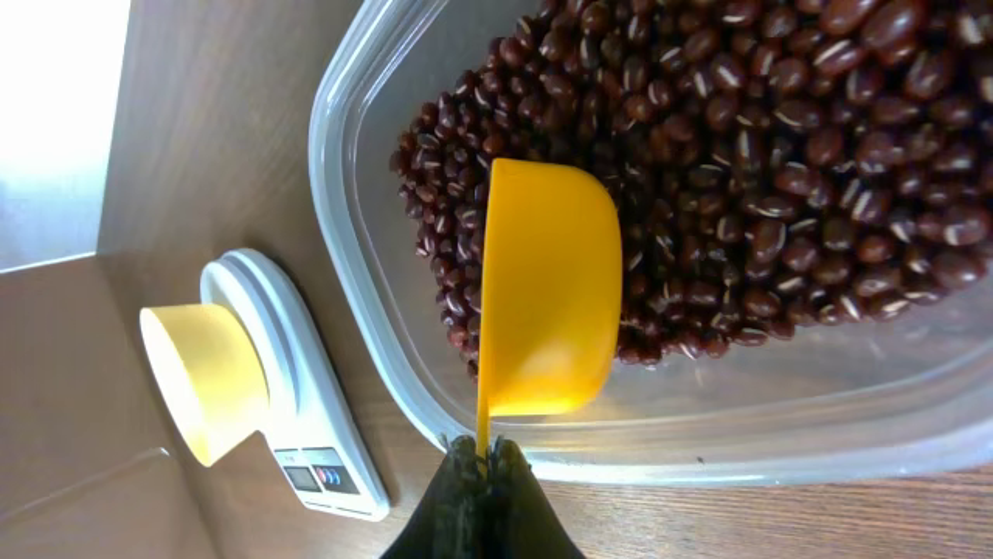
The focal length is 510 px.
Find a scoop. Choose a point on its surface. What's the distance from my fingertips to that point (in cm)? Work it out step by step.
Where the fingertips would meet: pixel (491, 463), depth ≈ 9.5 cm
Scoop: pixel (553, 270), depth ≈ 10.2 cm
Forward = object depth - fingertip depth = 10.2 - 9.5 = 0.7 cm
Right of the fingertips ≈ 1.2 cm
Down from the fingertips ≈ -3.6 cm
Straight-line distance = √(forward² + right² + down²) = √(0.7² + 1.2² + (-3.6)²) = 3.9 cm
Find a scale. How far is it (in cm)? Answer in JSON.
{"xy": [304, 424], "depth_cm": 36.5}
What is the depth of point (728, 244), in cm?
10.9
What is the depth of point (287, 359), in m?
0.339
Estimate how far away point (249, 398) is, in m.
0.339
